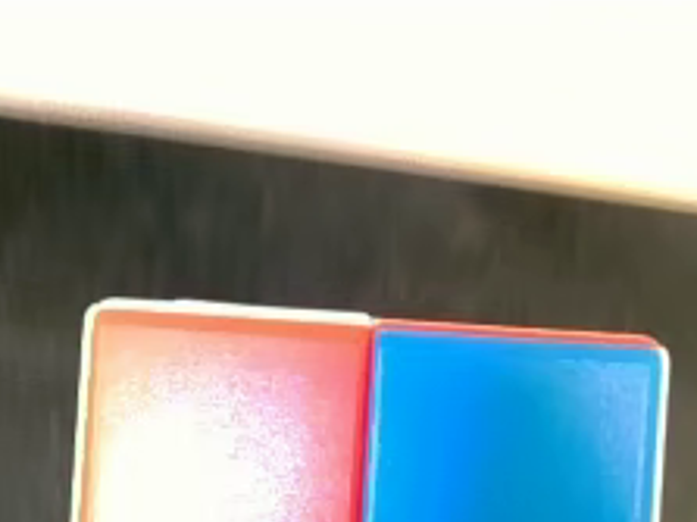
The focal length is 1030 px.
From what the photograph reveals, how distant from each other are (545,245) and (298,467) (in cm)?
24.0

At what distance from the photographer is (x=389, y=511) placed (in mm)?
83

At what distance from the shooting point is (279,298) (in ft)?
0.948

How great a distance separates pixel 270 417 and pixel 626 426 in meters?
0.030

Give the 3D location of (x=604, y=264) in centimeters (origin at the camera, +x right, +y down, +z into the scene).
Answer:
(7.9, 0.1, 31.8)

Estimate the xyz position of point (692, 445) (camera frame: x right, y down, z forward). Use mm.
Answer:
(102, 55, 301)

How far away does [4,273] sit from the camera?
10.81 inches

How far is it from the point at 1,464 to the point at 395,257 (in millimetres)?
123

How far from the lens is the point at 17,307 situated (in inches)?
10.71

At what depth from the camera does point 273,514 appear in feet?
0.277

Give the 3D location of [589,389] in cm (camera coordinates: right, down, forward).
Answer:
(2.0, 1.1, 8.5)

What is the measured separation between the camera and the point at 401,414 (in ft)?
0.279

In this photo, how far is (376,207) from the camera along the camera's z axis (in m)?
0.306

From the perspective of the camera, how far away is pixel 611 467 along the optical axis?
8.3 cm

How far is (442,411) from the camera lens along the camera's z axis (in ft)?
0.278

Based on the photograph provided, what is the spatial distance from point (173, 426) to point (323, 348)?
14 mm
